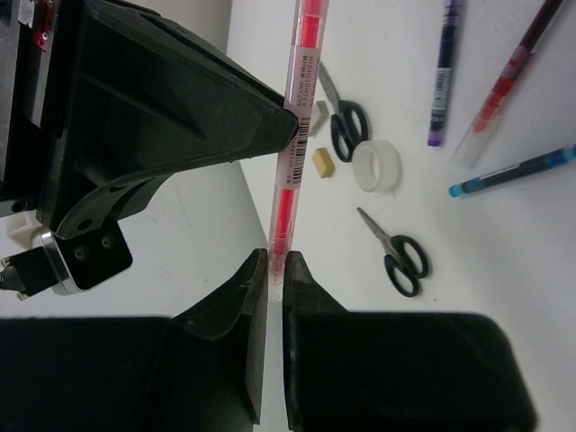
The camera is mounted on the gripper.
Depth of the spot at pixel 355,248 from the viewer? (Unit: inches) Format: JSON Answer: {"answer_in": 16.6}
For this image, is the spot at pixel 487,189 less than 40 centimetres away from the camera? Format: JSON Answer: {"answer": true}
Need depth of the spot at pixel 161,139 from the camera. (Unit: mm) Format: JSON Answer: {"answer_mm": 137}
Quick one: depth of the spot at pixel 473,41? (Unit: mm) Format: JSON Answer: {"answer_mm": 234}
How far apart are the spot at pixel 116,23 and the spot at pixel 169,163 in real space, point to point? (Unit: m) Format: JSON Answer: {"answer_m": 0.050}
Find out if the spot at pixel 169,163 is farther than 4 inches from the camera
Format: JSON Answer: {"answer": true}
